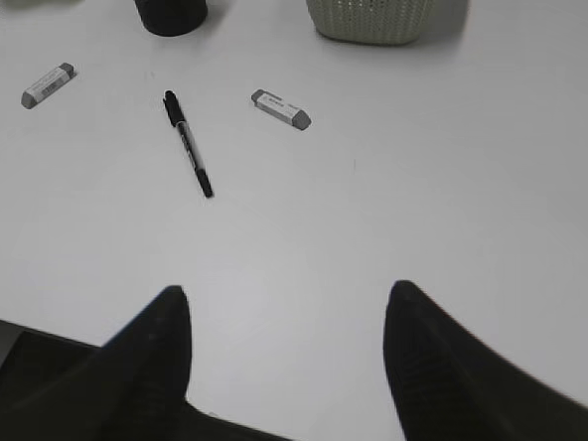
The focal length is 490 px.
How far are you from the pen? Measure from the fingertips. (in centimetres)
36.0
